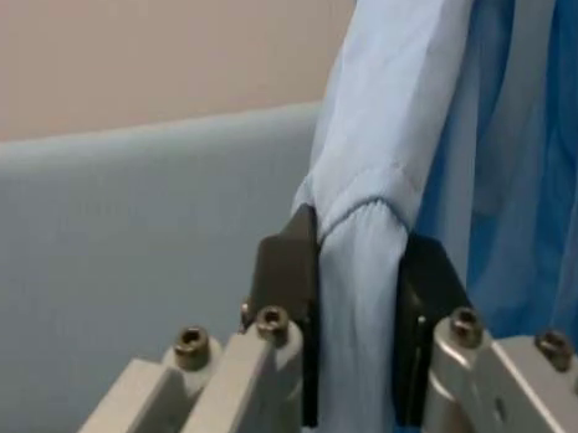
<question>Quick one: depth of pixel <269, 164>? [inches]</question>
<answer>23.7 inches.</answer>
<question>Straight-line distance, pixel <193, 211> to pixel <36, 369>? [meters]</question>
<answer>0.329 meters.</answer>
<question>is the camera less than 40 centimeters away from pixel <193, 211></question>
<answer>No.</answer>
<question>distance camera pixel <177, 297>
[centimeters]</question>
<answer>63.3 centimeters.</answer>
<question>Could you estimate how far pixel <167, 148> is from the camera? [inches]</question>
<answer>24.4 inches.</answer>
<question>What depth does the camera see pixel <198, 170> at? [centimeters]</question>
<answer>61.4 centimeters.</answer>
